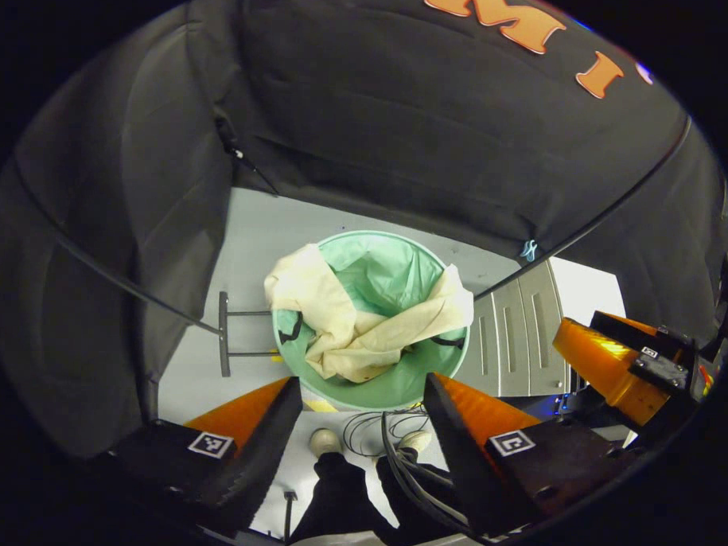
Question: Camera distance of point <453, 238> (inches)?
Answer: 44.1 in

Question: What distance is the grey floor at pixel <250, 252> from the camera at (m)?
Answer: 0.930 m

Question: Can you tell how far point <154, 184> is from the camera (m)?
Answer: 0.477 m

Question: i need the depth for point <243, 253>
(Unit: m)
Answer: 0.923 m

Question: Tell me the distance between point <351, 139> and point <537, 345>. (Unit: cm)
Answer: 88.1 cm

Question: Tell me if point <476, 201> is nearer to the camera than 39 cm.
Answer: no

